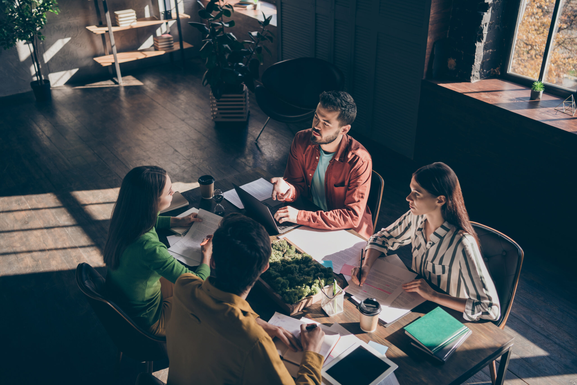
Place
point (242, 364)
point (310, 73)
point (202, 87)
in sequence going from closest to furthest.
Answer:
point (242, 364)
point (310, 73)
point (202, 87)

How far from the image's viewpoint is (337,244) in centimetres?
231

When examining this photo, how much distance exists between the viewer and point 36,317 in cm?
300

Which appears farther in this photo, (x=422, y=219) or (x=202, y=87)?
(x=202, y=87)

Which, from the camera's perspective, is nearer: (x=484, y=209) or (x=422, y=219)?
(x=422, y=219)

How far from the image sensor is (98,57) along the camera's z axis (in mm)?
6793

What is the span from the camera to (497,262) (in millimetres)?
2141

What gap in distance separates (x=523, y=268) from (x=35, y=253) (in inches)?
150

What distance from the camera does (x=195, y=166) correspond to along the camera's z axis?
4.77m

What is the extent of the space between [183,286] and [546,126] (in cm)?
301

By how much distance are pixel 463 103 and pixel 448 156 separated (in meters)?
0.55

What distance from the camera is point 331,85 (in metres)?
4.85

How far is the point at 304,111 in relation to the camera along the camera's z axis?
16.0ft

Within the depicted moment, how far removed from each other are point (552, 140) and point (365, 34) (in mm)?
2234

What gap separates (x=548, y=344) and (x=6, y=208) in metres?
4.51

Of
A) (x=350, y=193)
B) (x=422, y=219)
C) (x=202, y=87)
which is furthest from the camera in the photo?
(x=202, y=87)

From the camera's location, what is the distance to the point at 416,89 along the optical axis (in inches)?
171

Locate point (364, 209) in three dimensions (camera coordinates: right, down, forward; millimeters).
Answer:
(441, 99, 2598)

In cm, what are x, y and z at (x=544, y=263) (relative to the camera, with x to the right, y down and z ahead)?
(196, 54, 341)

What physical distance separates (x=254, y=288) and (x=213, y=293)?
0.56 m

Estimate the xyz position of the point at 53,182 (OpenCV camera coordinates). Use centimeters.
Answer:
(-236, -10, 450)

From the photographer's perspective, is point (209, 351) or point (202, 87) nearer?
point (209, 351)

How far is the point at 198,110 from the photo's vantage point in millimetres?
5992
